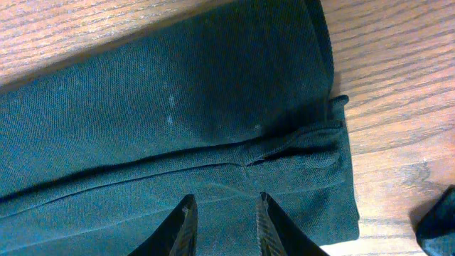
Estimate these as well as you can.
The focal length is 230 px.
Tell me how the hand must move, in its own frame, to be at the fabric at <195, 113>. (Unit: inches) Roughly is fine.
It needs 1 inch to the left, 1 inch up and 2 inches forward.
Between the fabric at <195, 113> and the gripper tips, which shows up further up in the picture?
In the picture, the fabric at <195, 113> appears further up.
